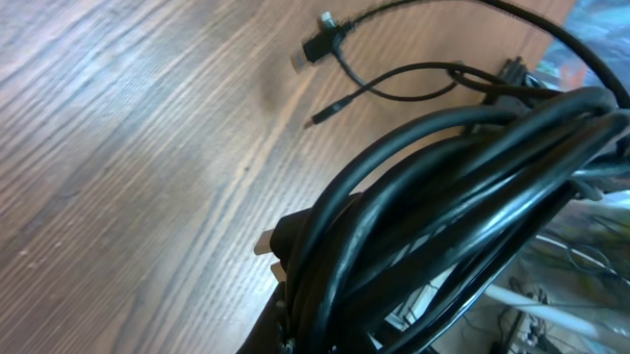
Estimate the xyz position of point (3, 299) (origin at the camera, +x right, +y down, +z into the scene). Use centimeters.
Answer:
(-21.6, 8.5, 23.2)

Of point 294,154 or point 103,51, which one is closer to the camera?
point 103,51

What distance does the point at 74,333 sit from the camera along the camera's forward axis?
0.836ft

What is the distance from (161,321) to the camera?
285 millimetres

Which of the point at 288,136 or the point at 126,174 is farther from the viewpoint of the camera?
the point at 288,136

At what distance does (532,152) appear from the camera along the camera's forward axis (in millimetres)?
78

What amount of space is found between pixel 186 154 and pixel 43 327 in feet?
0.534

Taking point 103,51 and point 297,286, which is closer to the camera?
point 297,286

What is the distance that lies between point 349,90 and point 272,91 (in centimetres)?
8.6

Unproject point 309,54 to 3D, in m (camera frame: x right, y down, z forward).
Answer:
(-0.005, -0.117, 0.325)

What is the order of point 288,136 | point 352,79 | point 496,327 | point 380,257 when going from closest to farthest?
point 380,257
point 288,136
point 352,79
point 496,327

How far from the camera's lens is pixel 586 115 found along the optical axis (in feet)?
0.278

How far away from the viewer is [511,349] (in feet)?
6.336

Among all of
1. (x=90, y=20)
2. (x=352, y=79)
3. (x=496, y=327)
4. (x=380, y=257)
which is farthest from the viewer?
(x=496, y=327)

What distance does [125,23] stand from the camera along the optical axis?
25.1 centimetres

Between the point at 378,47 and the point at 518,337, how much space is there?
221.7cm

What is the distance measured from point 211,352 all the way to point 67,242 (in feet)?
0.514

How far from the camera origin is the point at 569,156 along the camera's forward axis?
76mm

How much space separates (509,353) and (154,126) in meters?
2.333

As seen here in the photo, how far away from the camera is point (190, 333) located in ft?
0.978

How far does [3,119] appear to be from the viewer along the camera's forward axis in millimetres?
223

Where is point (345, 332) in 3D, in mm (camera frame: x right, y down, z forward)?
(6, 31, 67)

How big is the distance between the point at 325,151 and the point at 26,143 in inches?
9.37
